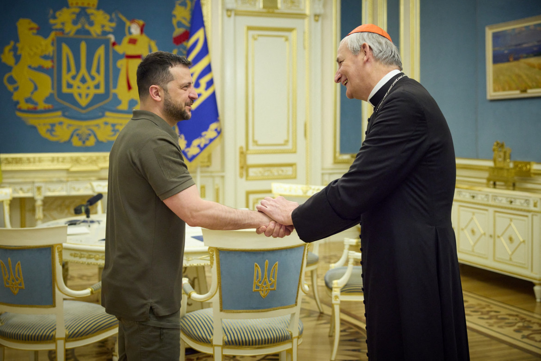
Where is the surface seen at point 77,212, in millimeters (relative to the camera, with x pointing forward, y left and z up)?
(3611, 1424, -238)

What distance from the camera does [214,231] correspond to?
6.97 feet

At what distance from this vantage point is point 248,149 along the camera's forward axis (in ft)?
21.0

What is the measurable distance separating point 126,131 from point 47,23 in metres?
4.72

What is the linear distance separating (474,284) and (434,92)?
97.6 inches

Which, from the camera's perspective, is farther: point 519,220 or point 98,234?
point 519,220

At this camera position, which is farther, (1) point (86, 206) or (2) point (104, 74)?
(2) point (104, 74)

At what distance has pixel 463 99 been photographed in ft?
18.6

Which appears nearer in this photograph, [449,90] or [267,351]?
[267,351]

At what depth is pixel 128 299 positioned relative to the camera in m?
1.61

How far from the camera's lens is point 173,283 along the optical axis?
1663 mm

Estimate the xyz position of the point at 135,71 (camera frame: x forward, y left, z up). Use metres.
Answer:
(5.87, 1.63, 1.31)

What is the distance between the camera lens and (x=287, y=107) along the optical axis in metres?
6.54

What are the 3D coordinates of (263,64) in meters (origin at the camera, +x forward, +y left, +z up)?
(6.39, 0.09, 1.52)

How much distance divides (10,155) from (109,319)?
3.76 m

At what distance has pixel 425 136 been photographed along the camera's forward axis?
1464 millimetres

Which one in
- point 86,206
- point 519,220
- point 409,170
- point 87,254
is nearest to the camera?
point 409,170

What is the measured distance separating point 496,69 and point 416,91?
4272mm

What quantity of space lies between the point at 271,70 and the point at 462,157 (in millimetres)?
2619

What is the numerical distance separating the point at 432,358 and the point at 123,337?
1.07m

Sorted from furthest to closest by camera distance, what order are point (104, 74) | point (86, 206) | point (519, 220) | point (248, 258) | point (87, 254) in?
point (104, 74) → point (519, 220) → point (86, 206) → point (87, 254) → point (248, 258)

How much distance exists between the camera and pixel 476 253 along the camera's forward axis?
479cm

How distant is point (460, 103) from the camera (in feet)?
18.7
